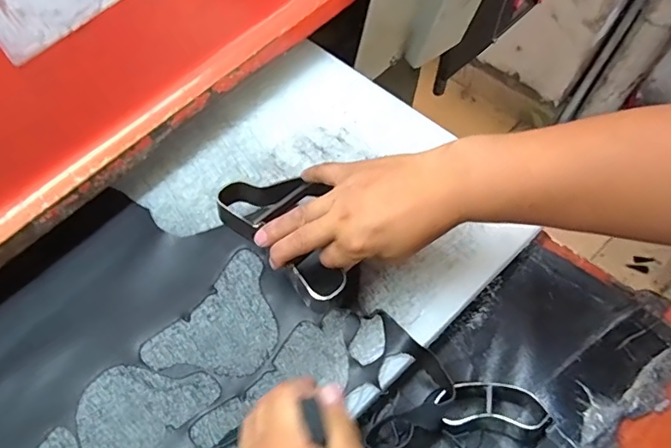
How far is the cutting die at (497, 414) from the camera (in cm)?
39.1
